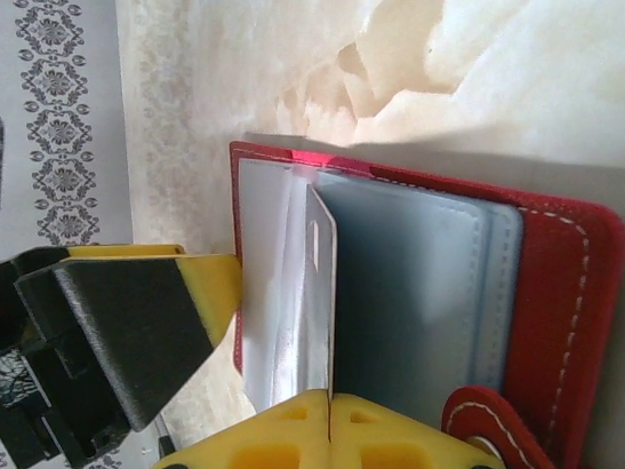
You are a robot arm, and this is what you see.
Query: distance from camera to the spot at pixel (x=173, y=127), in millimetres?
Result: 314
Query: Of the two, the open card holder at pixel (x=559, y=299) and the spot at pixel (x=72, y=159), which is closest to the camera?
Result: open card holder at pixel (x=559, y=299)
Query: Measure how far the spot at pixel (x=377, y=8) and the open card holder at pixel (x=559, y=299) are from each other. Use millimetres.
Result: 80
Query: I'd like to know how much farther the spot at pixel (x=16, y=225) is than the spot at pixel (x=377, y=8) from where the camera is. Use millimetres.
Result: 457
